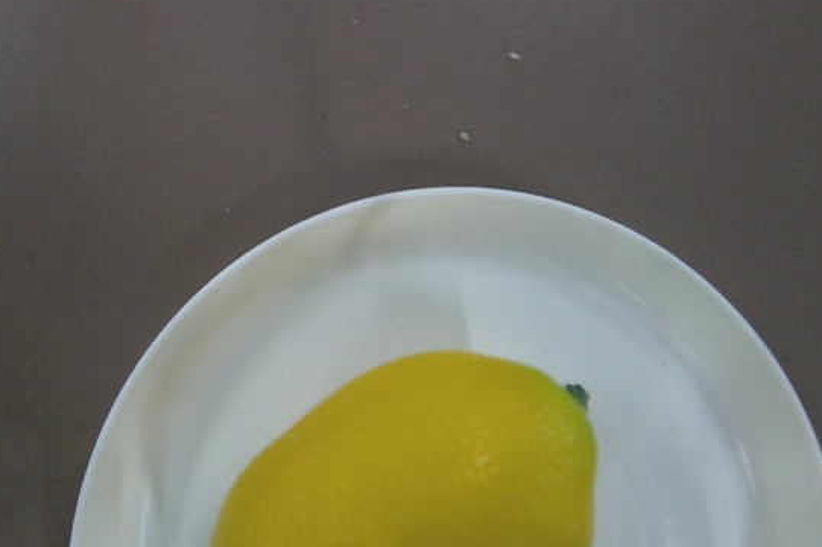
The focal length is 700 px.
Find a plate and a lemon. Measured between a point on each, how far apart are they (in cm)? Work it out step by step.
Plate: pixel (369, 268), depth ≈ 18.6 cm
Lemon: pixel (414, 477), depth ≈ 14.5 cm
Gap across the image ≈ 4.1 cm
Depth gap = 18.6 − 14.5 = 4.1 cm
Total distance = √(gap across the image² + depth gap²) = √(4.1² + 4.1²) = 5.8 cm
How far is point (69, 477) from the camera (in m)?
0.18
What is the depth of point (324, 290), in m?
0.18
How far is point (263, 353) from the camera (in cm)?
18.3
